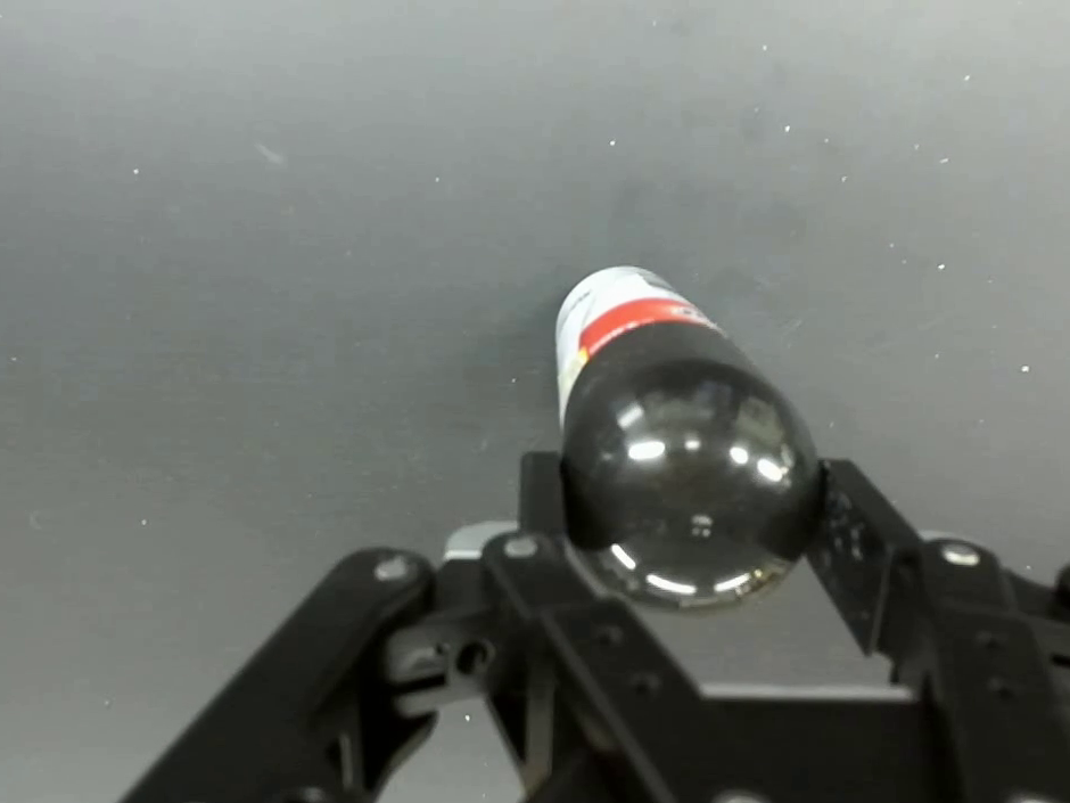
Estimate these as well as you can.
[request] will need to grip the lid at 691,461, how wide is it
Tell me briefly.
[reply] About 4.7 centimeters across.
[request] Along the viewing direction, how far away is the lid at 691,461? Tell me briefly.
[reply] That's 15.0 centimeters.
